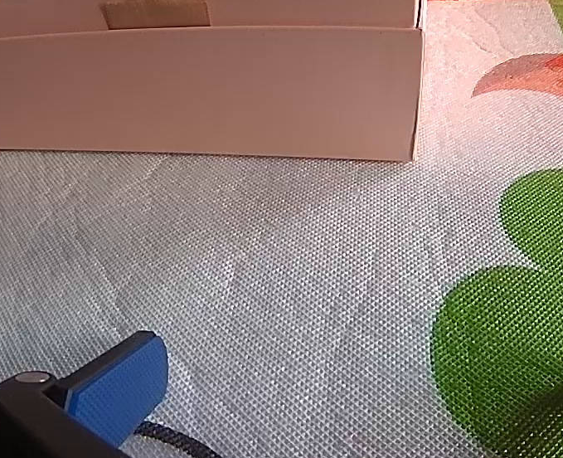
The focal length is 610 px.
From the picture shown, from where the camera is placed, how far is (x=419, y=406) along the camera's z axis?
14.0 cm

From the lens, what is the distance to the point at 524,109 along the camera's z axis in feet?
0.76

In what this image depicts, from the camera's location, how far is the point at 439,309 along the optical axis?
0.16 m

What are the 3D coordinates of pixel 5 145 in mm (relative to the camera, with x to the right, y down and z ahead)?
(-117, -33, 239)

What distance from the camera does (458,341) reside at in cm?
15.3

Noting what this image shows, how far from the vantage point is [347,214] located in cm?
19.3

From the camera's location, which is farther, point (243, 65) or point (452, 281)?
point (243, 65)

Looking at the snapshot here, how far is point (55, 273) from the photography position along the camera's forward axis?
0.19 metres

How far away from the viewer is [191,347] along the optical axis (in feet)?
0.53

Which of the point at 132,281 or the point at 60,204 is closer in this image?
the point at 132,281

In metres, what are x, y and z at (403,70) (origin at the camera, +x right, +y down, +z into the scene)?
(0.037, -0.050, 0.185)

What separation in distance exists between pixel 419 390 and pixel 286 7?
0.12 metres

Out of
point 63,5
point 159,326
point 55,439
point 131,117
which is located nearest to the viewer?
point 55,439

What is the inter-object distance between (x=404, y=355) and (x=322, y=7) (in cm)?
10.4

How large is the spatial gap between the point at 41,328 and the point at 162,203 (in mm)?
60

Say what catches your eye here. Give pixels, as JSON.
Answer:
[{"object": "black cable", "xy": [206, 456]}]

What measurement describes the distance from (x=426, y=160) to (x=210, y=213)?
0.252 ft

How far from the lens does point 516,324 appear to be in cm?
15.4
